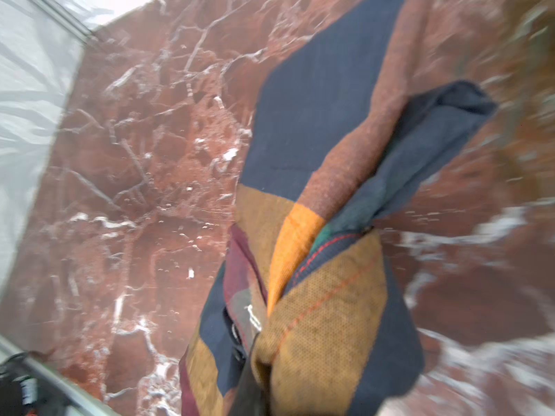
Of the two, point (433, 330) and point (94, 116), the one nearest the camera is point (433, 330).
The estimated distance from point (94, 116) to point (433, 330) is 0.681 metres.
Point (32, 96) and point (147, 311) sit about 0.661 metres from each other.
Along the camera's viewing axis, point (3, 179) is 0.548 metres out.
